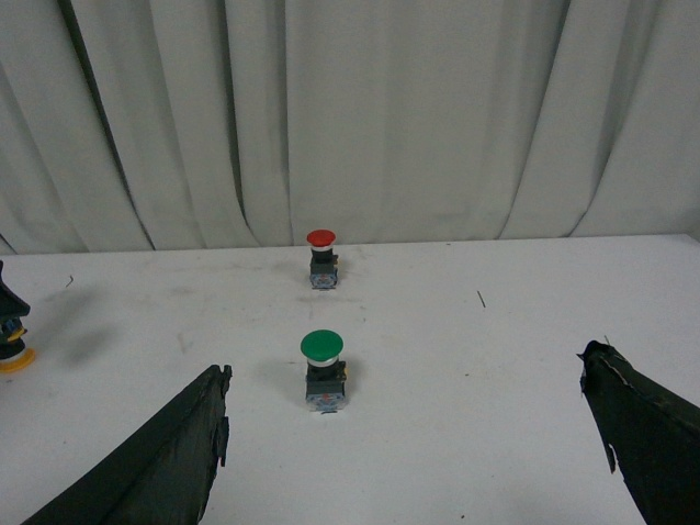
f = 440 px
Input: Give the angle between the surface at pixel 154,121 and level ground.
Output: 85°
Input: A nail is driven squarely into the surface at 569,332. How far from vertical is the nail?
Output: 0°
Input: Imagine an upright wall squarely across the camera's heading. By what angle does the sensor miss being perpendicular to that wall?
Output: 60°
